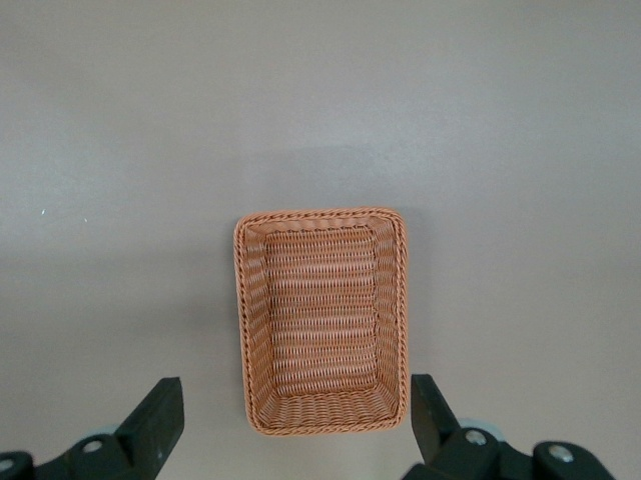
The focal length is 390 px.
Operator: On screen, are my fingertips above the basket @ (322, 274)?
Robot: No.
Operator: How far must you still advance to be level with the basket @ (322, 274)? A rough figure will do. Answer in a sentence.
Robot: Looking down the gripper's axis, the fingertips are behind the basket by 0.44 metres.
